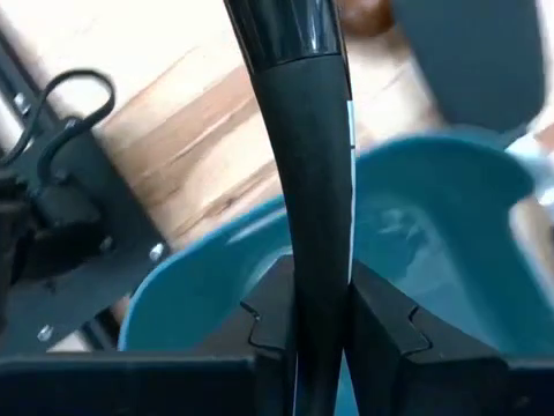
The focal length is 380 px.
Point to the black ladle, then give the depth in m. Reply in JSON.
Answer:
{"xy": [305, 173], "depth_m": 0.071}

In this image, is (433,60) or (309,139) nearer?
(309,139)

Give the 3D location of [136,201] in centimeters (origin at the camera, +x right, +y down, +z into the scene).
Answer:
(-10.0, -0.5, 26.8)

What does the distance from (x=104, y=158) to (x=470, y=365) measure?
0.277 metres

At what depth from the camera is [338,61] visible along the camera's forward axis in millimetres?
67

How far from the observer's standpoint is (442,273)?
25.3cm

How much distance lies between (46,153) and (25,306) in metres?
0.119

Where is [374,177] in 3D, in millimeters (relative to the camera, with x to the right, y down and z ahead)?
(62, -20, 239)

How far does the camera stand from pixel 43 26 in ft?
0.967

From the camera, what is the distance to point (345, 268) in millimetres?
79

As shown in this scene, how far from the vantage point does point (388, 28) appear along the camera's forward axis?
0.256m

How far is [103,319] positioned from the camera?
0.278 m

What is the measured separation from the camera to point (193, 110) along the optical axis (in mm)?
280

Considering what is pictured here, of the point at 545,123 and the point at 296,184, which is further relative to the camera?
the point at 545,123

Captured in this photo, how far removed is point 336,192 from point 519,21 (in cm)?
23.0

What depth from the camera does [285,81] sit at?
0.214 ft

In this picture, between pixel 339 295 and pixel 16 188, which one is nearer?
pixel 339 295

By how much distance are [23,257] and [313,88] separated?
21.3cm
